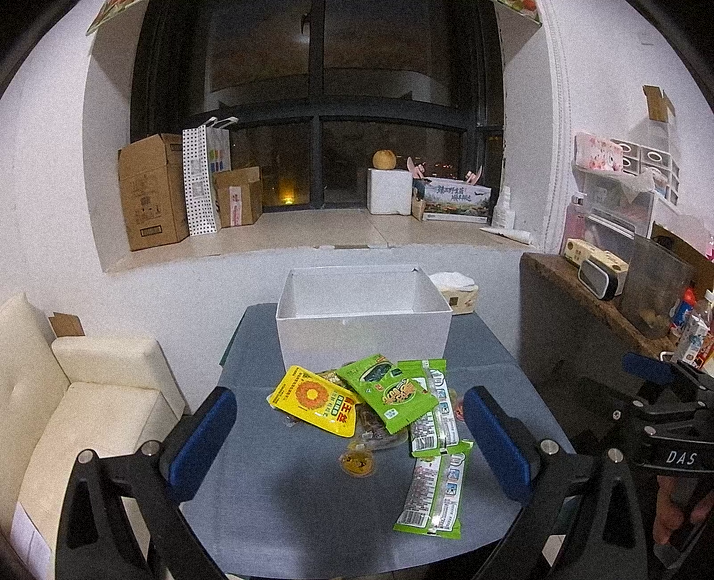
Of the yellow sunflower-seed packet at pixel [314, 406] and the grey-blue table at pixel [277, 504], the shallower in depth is the grey-blue table.
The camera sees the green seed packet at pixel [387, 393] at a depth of 361 millimeters.
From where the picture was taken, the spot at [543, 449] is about 63 millimeters away.
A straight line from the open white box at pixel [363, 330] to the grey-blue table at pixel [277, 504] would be 286 millimeters long.
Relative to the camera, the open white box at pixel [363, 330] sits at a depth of 431 millimeters.
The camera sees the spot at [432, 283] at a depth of 528 millimeters.
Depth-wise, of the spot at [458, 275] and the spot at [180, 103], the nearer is the spot at [458, 275].
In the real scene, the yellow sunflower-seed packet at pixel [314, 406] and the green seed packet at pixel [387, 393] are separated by 106 millimeters, point to point.
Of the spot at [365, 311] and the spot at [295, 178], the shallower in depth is the spot at [365, 311].
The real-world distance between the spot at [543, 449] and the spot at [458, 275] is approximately 590 millimeters.
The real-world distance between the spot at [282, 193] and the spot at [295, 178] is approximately 88 millimeters.
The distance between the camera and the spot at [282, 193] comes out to 1122 millimeters.
